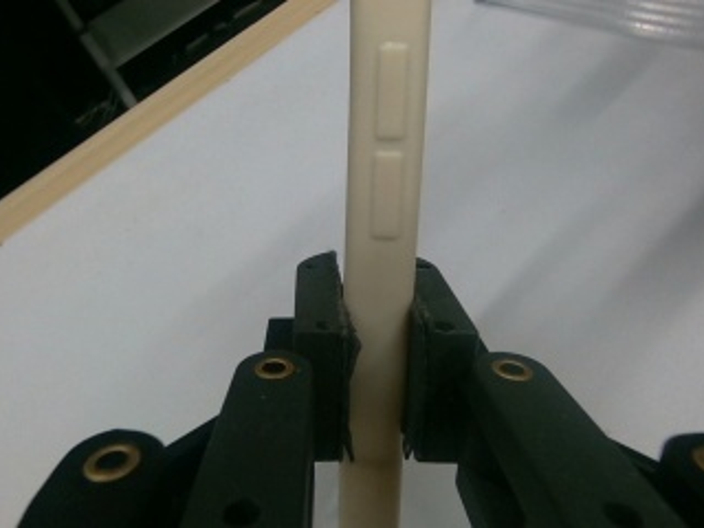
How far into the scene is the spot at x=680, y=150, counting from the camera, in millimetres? 227 millimetres
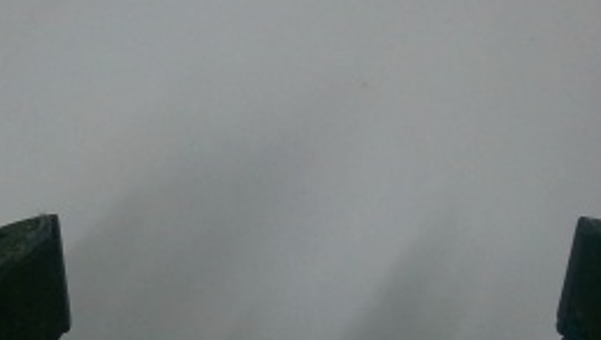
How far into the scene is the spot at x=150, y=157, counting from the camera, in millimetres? 168 millimetres
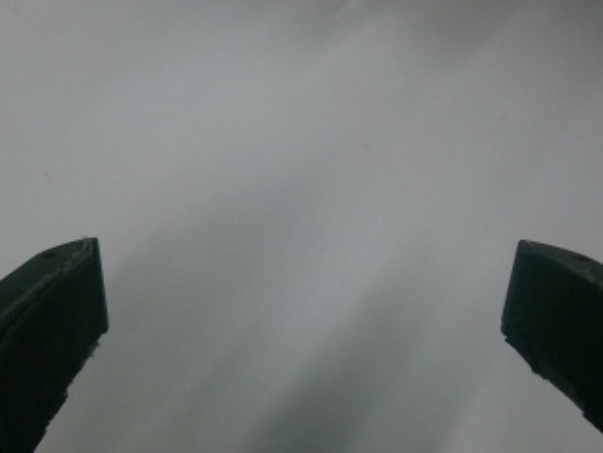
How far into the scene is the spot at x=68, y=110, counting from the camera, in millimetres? 185 millimetres
